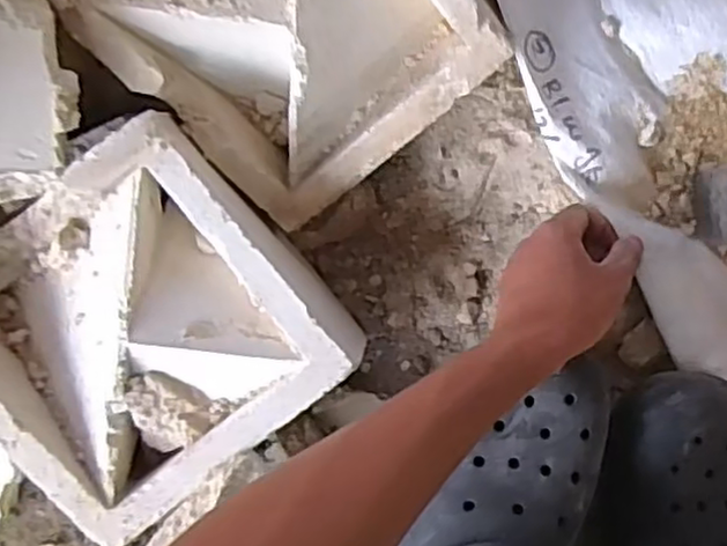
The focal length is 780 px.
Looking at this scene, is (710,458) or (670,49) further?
(670,49)

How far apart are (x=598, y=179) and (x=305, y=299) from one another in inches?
8.43

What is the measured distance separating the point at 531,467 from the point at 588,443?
0.04 m

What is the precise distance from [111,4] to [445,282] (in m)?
0.27

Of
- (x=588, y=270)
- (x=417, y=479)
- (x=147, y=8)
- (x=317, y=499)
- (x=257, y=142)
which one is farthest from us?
(x=257, y=142)

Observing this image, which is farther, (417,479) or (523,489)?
(523,489)

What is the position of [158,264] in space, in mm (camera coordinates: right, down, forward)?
(-124, -4, 539)

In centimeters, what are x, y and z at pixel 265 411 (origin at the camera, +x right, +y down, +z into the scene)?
(-5.8, 8.9, 52.1)

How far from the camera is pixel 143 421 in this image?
541 mm

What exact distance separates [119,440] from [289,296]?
0.14 meters

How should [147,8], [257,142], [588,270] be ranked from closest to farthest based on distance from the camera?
[588,270] → [147,8] → [257,142]

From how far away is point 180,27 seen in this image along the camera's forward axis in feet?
1.68

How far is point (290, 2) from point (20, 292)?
0.26m

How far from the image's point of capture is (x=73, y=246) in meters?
0.53

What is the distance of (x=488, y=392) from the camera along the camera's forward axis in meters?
0.41

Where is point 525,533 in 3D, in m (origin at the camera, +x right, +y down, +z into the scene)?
(0.097, 0.156, 0.450)

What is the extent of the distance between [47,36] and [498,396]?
317mm

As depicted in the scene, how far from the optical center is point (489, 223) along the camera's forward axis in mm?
566

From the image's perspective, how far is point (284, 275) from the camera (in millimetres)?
513

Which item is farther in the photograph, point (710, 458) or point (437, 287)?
point (437, 287)

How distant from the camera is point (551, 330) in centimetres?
42.8

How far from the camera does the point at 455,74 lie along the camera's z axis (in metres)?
0.50

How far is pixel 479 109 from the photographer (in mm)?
559
